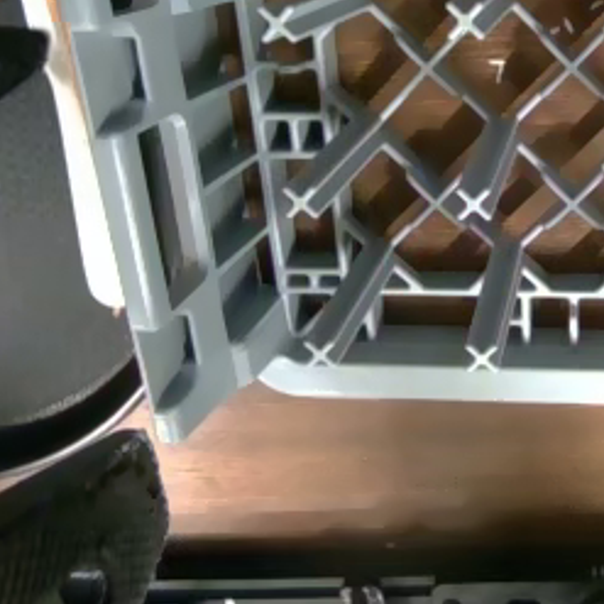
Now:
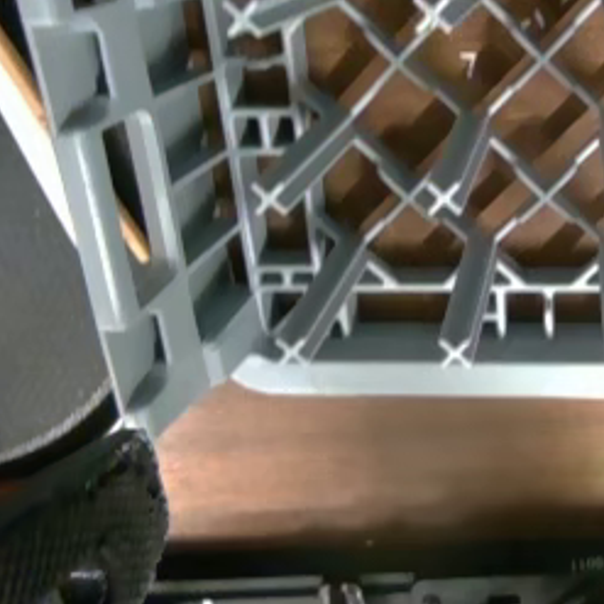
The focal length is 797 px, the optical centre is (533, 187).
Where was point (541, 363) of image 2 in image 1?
[566, 369]
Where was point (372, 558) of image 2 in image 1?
[394, 561]
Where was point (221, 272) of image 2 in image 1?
[249, 274]
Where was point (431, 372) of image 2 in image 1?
[457, 377]
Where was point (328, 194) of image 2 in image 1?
[356, 198]
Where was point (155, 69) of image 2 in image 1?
[189, 74]
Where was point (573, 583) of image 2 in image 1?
[593, 590]
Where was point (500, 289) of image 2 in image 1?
[525, 295]
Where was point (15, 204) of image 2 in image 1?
[50, 204]
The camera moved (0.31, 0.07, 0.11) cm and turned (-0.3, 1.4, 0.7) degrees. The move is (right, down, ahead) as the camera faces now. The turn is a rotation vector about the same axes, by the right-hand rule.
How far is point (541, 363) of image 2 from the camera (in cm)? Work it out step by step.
In image 1: (566, 369)
Lens distortion: small
Without the rotation = (566, 369) rotated by (0.3, -1.4, -0.7) degrees = (549, 364)
Parallax in x = 549 - 541 = 8 px, too small to triangulate
Depth by eye ≈ 32.8 cm
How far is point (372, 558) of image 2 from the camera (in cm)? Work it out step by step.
In image 1: (394, 561)
Lens distortion: small
Without the rotation = (394, 561) rotated by (0.3, -1.4, -0.7) degrees = (379, 559)
Parallax in x = 379 - 372 = 7 px, too small to triangulate
Depth by eye ≈ 40.1 cm
